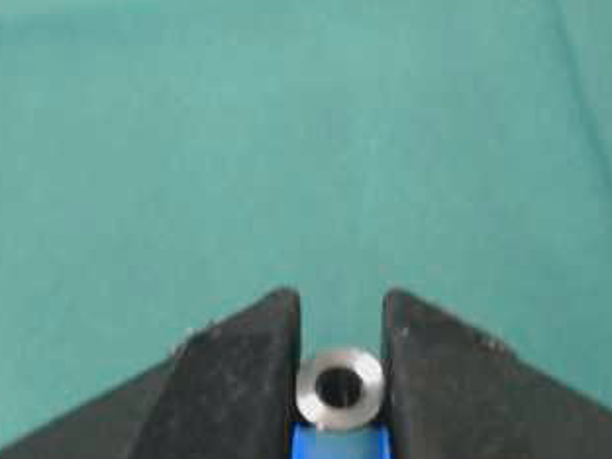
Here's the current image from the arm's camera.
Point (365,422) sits 14.0 cm from the camera.
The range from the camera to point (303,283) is 28.7 cm.
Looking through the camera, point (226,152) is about 30.8 cm away.
